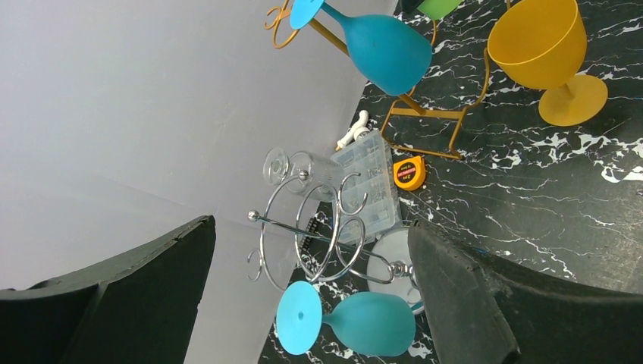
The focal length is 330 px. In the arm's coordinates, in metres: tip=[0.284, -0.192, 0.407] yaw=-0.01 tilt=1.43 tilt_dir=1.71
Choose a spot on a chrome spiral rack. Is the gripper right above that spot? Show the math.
Chrome spiral rack: at (398, 268)
Where the gripper would land: (551, 306)
Gap right in the image ≈ -0.189 m
Gap up in the image ≈ 0.074 m
Image right, in the arm's axes = (cos(yaw), sin(yaw)) = (cos(-0.01), sin(-0.01)) = (1.000, -0.010)
Image up, in the arm's axes = (-sin(yaw), cos(yaw)) = (0.010, 1.000)
Move = gap right × image right + gap up × image up = -0.189 × (1.000, -0.010) + 0.074 × (0.010, 1.000) = (-0.188, 0.076) m
Goal = tip + move = (0.284, -0.192) + (-0.188, 0.076) = (0.096, -0.116) m
Length of the move = √((-0.188)² + 0.076²) = 0.203 m
Lined up (within 0.02 m)? 0.203 ≥ 0.02, so no
